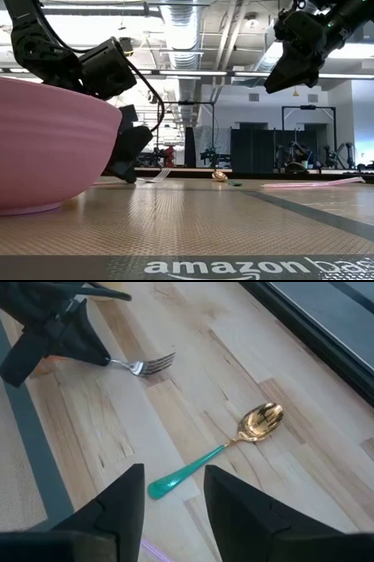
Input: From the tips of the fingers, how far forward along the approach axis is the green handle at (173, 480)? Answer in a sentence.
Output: The forward offset of the green handle at (173, 480) from the gripper's fingertips along the gripper's pointing direction is 15 cm.
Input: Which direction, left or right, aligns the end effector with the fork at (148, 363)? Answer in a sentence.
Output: The fork at (148, 363) is positioned to the gripper's left.
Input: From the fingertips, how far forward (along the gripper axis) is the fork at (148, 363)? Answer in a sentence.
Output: The fork at (148, 363) lies ahead of the gripper tips, along the gripper axis, by 27 cm.
